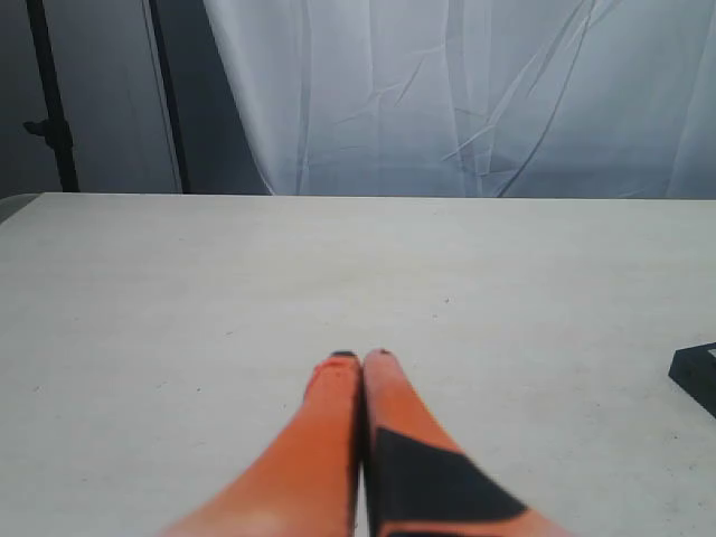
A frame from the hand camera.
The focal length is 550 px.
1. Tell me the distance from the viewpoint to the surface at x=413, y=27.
roughly 68.2 centimetres
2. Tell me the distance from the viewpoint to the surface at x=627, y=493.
roughly 31.9 centimetres
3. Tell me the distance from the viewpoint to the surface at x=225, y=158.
roughly 104.4 centimetres
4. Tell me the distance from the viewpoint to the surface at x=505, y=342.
roughly 43.9 centimetres
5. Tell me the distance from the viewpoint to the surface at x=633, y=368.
roughly 41.3 centimetres
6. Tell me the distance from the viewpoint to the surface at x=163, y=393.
roughly 39.0 centimetres
